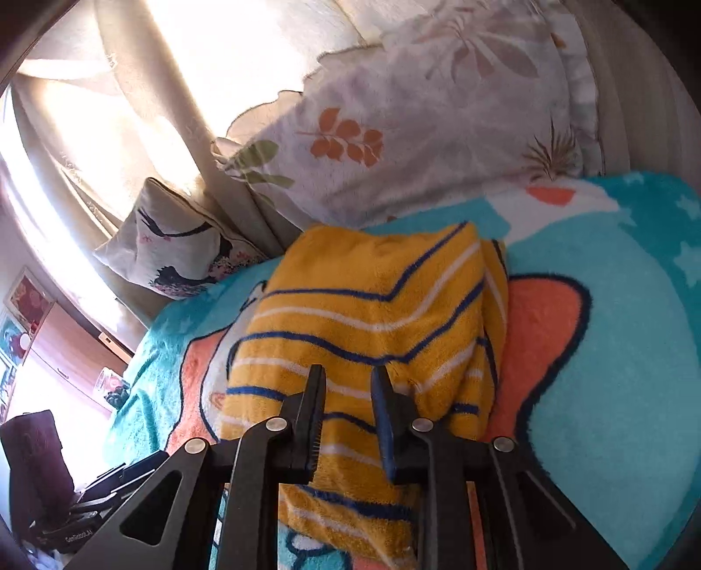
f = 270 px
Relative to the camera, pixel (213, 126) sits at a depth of 29.9 cm.
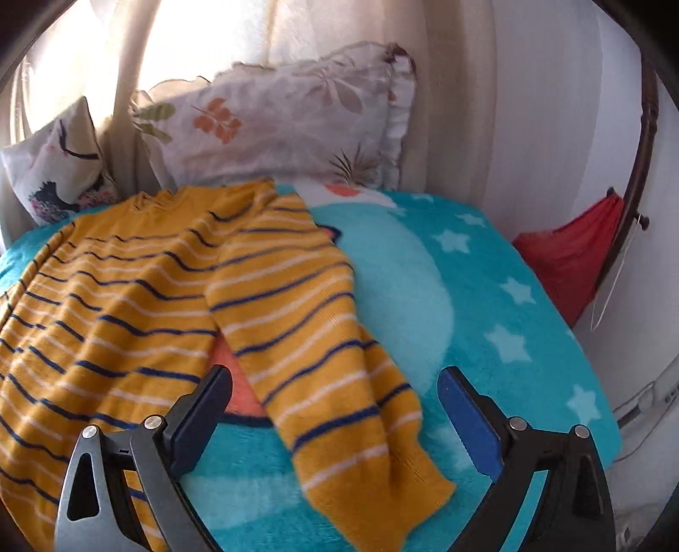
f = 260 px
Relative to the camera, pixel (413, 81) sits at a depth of 29.1 cm.
